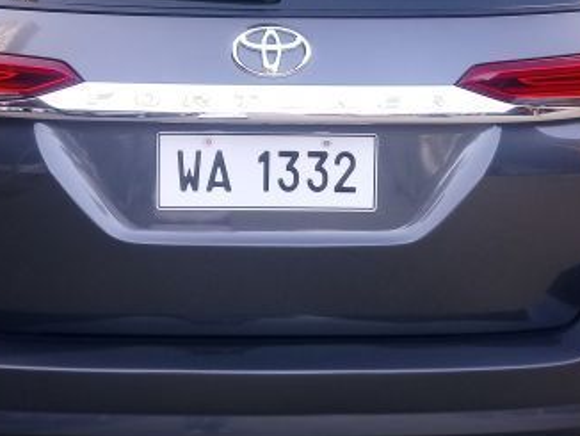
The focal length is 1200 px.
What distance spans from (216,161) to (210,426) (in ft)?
1.57

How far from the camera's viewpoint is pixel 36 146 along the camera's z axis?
2.16m

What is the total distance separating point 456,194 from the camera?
222 centimetres

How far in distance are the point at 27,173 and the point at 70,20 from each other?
29 cm

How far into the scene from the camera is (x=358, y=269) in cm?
221

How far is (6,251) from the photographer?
2185 millimetres

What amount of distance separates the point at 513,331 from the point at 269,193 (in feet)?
1.76

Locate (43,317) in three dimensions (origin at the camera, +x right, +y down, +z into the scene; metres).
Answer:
(-0.45, 0.18, 2.21)

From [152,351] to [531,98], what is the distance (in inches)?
33.1

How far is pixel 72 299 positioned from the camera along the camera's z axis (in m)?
2.19

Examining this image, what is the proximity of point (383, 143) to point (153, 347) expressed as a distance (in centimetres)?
56

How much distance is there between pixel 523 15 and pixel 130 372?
994 millimetres

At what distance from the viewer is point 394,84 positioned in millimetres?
2184

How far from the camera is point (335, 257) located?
2.20 m

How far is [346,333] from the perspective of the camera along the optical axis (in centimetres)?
224

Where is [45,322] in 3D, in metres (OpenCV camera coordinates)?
(-0.45, 0.19, 2.21)

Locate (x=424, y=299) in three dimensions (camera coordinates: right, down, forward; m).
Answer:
(0.25, 0.15, 2.24)

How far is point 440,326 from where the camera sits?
2.27m
